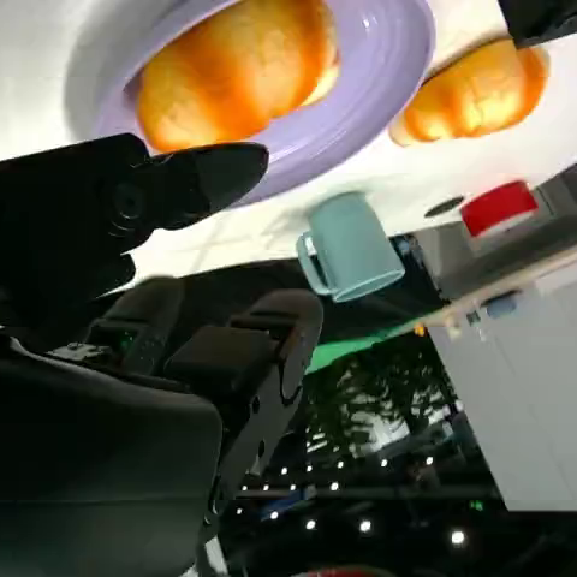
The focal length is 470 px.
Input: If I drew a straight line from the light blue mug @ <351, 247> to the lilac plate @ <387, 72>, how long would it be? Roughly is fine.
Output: The straight-line distance between the light blue mug @ <351, 247> and the lilac plate @ <387, 72> is 205 millimeters.
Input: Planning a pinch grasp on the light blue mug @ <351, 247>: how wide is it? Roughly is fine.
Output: The span of the light blue mug @ <351, 247> from edge to edge is 92 millimeters.
